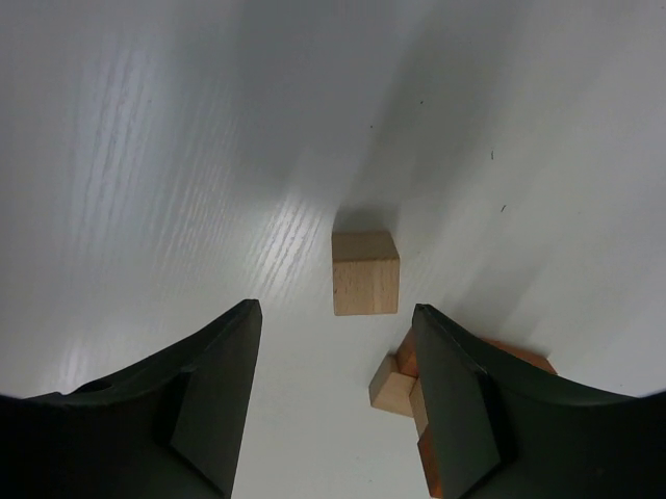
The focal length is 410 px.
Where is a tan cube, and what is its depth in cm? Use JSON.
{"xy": [366, 259], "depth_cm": 18.0}
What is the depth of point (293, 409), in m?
0.257
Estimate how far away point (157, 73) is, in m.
0.167
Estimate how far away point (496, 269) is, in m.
0.218
